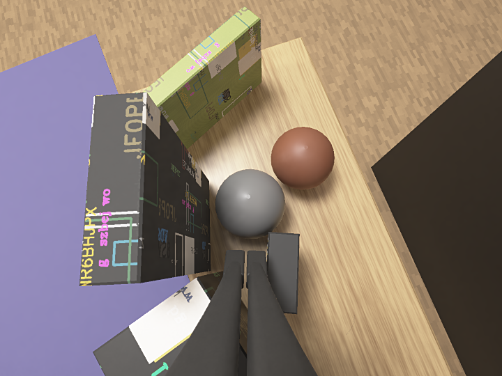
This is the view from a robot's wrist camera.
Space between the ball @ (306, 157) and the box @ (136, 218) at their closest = 4.3 cm
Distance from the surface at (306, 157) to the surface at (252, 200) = 4.1 cm
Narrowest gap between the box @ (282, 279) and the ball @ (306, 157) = 3.1 cm
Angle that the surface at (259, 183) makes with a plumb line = 61°
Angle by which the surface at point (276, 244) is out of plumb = 90°
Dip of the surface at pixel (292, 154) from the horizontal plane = 25°
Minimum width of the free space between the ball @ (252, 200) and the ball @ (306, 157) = 0.3 cm
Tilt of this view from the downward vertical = 14°
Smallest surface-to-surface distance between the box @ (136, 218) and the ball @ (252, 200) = 0.7 cm
